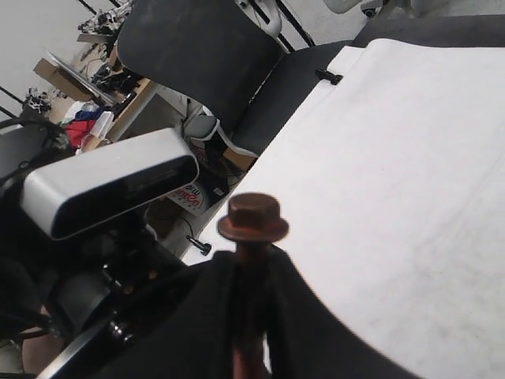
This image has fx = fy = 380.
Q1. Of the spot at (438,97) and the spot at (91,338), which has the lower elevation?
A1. It's the spot at (438,97).

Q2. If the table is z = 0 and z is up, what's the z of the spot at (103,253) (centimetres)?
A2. Its height is 32.4 cm.

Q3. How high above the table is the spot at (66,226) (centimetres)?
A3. It's 35.7 cm up.

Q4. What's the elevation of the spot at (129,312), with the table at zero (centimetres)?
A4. Its height is 31.5 cm.

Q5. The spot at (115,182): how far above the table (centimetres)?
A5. Its height is 35.3 cm.

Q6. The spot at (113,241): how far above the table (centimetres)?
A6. It's 32.3 cm up.

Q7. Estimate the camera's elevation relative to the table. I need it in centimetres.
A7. The camera is at 40.8 cm.

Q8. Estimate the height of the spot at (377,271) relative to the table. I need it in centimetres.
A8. It's 0.0 cm up.

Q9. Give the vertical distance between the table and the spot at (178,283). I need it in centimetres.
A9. It's 29.8 cm up.

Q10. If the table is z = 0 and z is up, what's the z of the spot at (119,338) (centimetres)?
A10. Its height is 31.3 cm.

